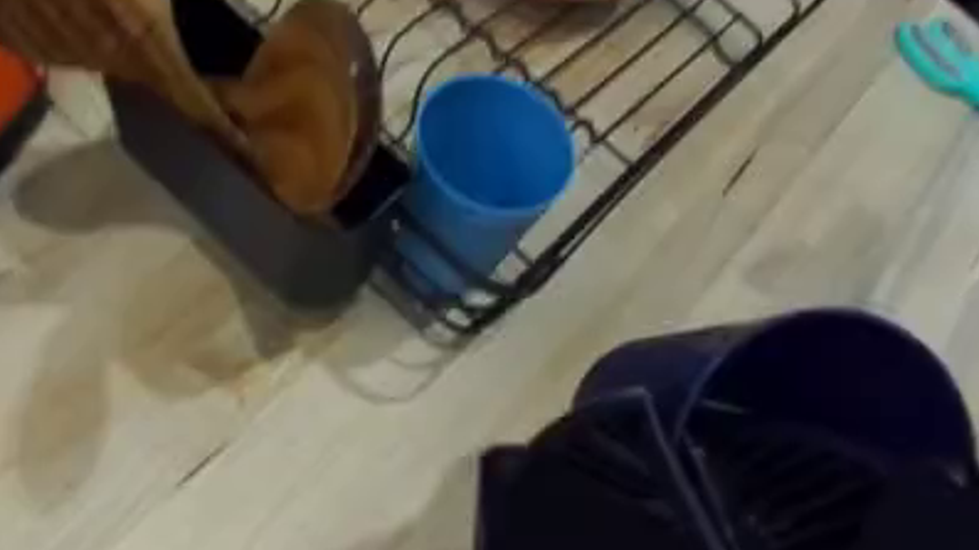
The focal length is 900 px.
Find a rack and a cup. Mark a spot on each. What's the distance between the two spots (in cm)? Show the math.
Rack: at (639, 57), depth ≈ 63.3 cm
Cup: at (496, 146), depth ≈ 44.8 cm
Difference in the image plane ≈ 14.9 cm
Depth difference = 63.3 - 44.8 = 18.5 cm
Distance = √(difference in the image plane² + depth difference²) = √(14.9² + 18.5²) = 23.8 cm
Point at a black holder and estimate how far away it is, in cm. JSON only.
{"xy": [314, 257], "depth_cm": 38.4}
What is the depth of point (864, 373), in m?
0.203
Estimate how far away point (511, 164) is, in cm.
45.0
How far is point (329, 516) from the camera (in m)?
0.437
